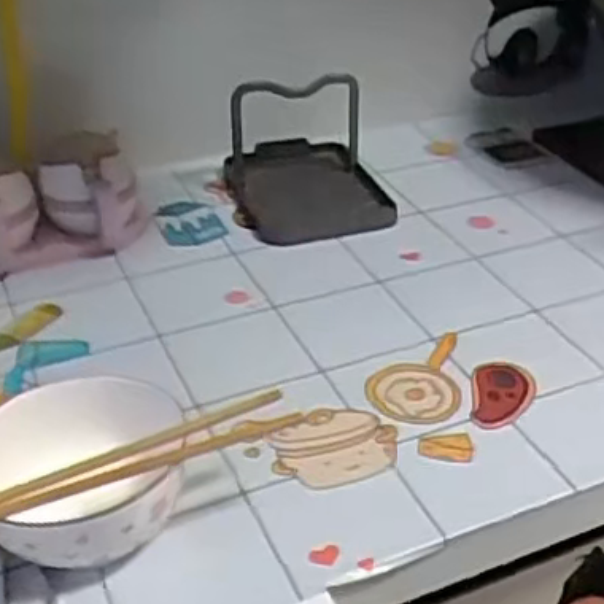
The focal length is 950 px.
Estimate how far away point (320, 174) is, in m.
0.904
